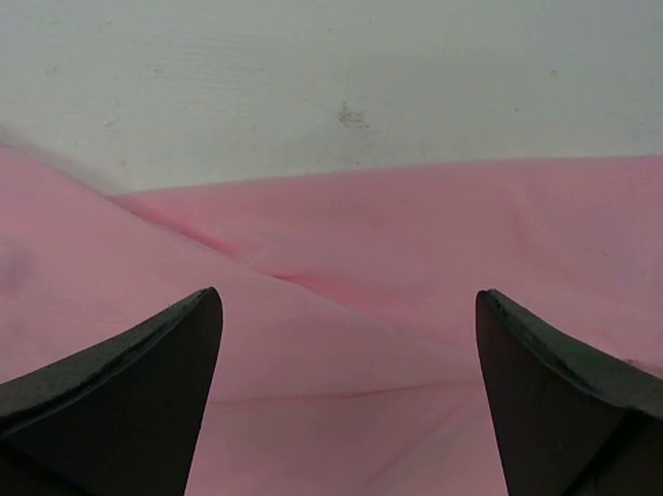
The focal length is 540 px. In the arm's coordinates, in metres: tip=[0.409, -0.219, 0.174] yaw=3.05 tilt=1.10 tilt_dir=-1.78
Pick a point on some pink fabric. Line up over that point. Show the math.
Pink fabric: pixel (347, 447)
Spot straight below the gripper: (301, 323)
Offset right in the picture ≈ 0.027 m
Offset up in the picture ≈ -0.066 m
Picture right, in the arm's axes = (cos(yaw), sin(yaw)) = (cos(3.05), sin(3.05)) = (-0.996, 0.091)
Picture up, in the arm's axes = (-sin(yaw), cos(yaw)) = (-0.091, -0.996)
Move = offset right × picture right + offset up × picture up = 0.027 × (-0.996, 0.091) + (-0.066) × (-0.091, -0.996) = (-0.021, 0.068) m
Goal = tip + move = (0.409, -0.219) + (-0.021, 0.068) = (0.388, -0.151) m
Distance to move = √((-0.021)² + 0.068²) = 0.071 m
Lined up to begin with (within 0.02 m)? 0.071 ≥ 0.02, so no
